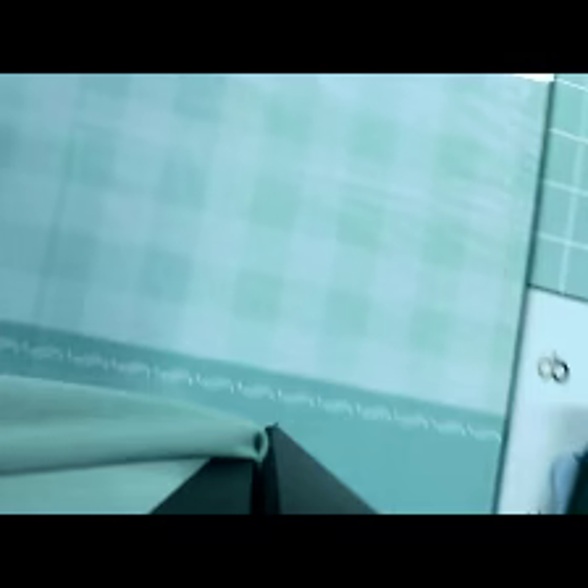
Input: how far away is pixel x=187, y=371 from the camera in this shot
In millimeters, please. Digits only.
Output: 512
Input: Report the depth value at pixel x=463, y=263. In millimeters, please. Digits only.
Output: 558
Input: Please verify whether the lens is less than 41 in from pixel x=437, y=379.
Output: Yes.
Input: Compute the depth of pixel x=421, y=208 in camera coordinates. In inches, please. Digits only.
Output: 21.8
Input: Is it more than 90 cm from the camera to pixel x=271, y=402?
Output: No.
